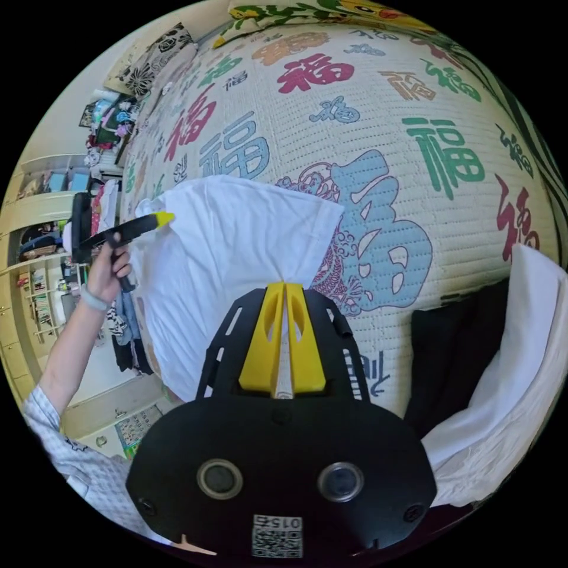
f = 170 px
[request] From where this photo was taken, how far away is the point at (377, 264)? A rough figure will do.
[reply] 13 cm
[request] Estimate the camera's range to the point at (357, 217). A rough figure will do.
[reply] 13 cm
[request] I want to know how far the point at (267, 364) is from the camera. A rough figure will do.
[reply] 7 cm
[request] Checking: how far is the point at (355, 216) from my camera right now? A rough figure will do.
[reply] 13 cm
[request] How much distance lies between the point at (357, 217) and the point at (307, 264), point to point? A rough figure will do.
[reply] 6 cm
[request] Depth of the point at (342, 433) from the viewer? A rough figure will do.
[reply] 4 cm
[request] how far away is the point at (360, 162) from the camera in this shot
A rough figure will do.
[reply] 12 cm
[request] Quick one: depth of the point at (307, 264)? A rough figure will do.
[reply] 16 cm
